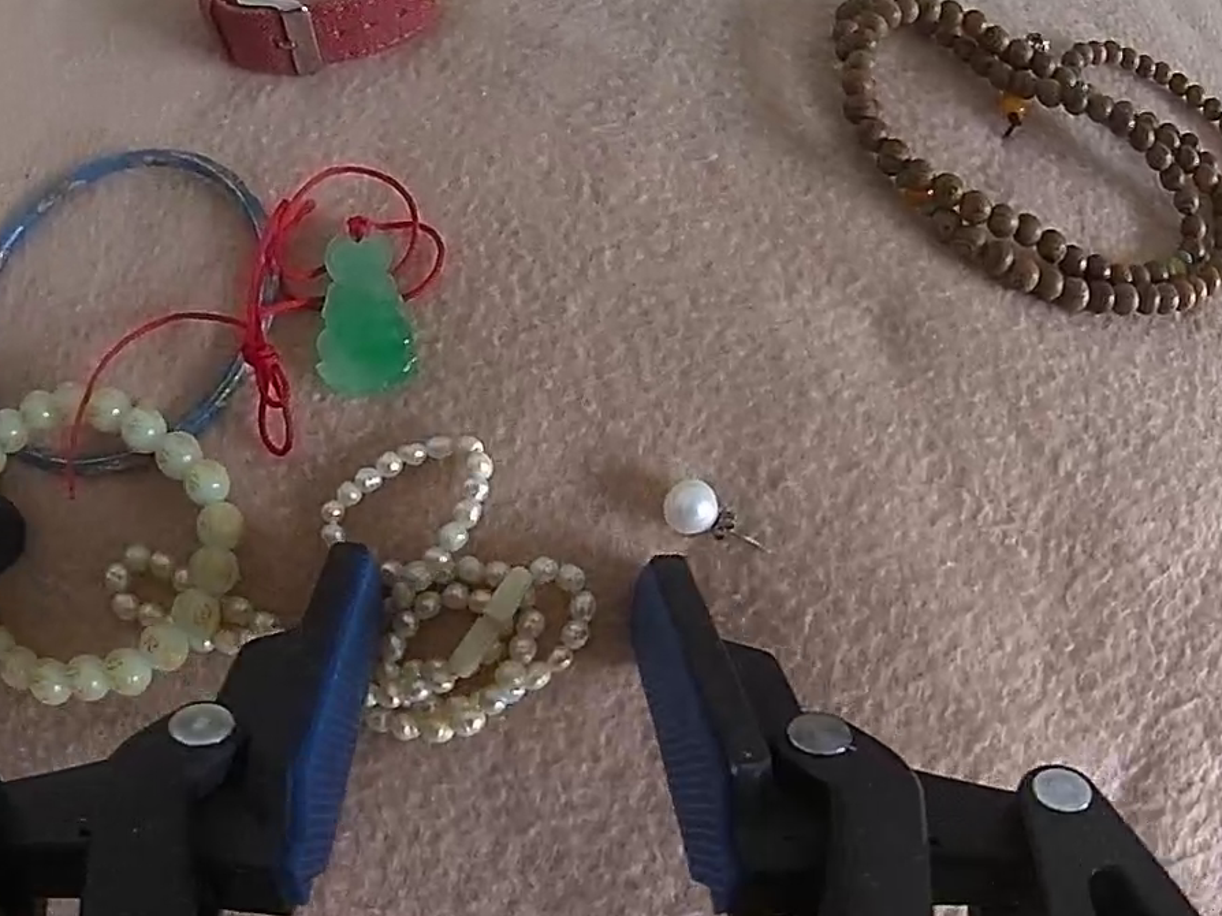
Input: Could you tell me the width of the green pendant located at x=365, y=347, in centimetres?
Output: 1.5 centimetres
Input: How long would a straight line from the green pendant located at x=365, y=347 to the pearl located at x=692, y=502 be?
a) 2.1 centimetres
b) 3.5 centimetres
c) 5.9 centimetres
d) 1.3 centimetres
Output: c
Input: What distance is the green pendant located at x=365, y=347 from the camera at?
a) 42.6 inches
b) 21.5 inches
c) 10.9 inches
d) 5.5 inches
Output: d
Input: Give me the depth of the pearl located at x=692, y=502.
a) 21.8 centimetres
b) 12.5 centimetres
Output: b
